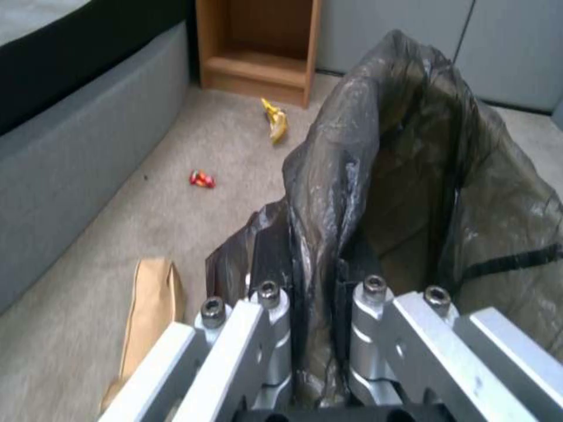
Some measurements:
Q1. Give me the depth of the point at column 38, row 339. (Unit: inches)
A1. 16.2in

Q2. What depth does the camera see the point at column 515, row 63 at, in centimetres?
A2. 100.6cm

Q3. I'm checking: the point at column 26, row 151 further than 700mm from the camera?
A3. no

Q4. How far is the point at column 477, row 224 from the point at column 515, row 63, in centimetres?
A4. 117.9cm

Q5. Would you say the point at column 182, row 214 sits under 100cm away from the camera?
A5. yes

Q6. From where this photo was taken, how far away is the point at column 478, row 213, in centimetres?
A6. 16.3cm

